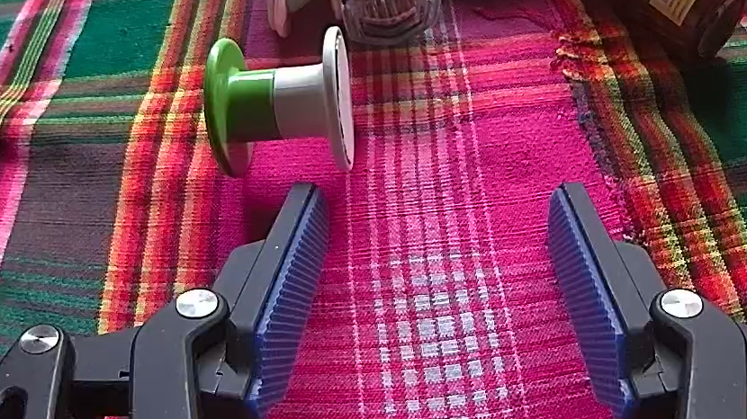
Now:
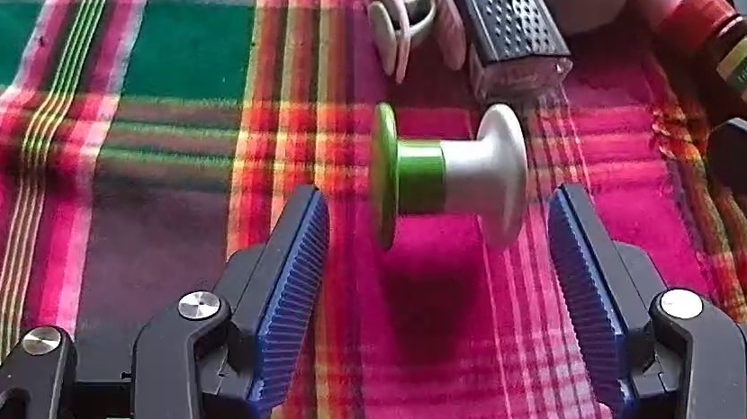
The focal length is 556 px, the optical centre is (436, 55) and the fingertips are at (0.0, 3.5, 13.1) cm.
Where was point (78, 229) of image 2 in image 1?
[16, 184]
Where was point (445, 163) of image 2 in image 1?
[273, 85]
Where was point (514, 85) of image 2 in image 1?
[394, 24]
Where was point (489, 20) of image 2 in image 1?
out of view
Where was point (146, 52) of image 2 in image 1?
[85, 44]
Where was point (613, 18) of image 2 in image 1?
out of view
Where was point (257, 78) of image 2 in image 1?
[168, 50]
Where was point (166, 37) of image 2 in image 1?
[102, 30]
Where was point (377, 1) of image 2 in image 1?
out of view
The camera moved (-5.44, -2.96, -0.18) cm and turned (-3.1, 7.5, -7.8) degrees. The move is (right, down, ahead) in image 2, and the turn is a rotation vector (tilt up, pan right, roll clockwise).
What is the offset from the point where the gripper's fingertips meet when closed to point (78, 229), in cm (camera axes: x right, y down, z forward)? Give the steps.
In image 1: (16, 184)
Lens distortion: too large to triangulate
Depth ≈ 11.2 cm
Right of the camera ≈ -8.9 cm
Down from the camera ≈ 4.3 cm
From the fingertips = (right, down, depth) - fingertips = (-8.9, 4.3, 11.2) - (0.0, 3.5, 13.1) = (-8.9, 0.8, -1.9) cm
Would the fingertips close on that exact spot? no
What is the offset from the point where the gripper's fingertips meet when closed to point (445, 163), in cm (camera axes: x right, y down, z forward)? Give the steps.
In image 1: (273, 85)
Lens distortion: small
With the camera's turn undone = (273, 85) rotated by (3.1, -7.5, 7.8) degrees = (190, 27)
Parallax in x = 190 - 445 = -255 px
Pixels from centre = 190 - 436 = -246 px
Depth = (focal length · move right - pixels from centre · move ahead) / parallax = (556 · (-5.44) - (-246) · (-0.18)) / (-255) = (-3024.64 - 44.28) / (-255) = -3068.92 / (-255) = 12.0 cm
Right of the camera = (x - centre x) · depth / focal length = (445 - 436) · 12.0 / 556 = 0.2 cm
Down from the camera = (y - centre y) · depth / focal length = (163 - 55) · 12.0 / 556 = 2.3 cm
From the fingertips = (right, down, depth) - fingertips = (0.2, 2.3, 12.0) - (0.0, 3.5, 13.1) = (0.2, -1.2, -1.1) cm
Would the fingertips close on that exact spot? maybe
